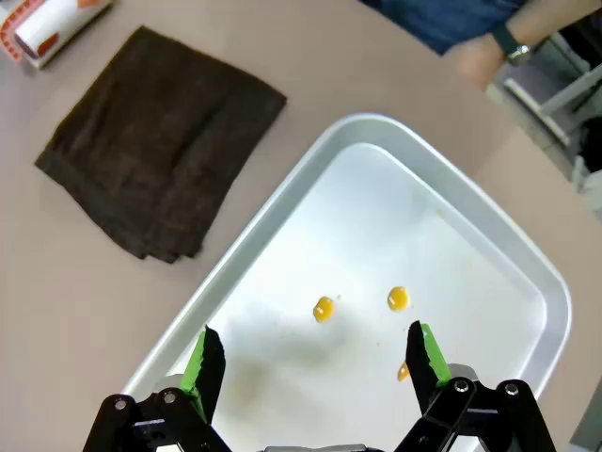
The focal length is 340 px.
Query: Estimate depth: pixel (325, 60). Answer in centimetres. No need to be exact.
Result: Pixel (325, 60) sits about 29 cm away.
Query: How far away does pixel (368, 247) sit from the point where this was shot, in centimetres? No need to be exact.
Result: I'd say 26 cm.
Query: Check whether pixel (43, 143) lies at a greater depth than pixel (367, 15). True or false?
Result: false
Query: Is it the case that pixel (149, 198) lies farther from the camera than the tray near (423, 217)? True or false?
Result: false
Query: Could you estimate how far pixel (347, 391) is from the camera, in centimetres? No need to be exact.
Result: Roughly 24 cm.
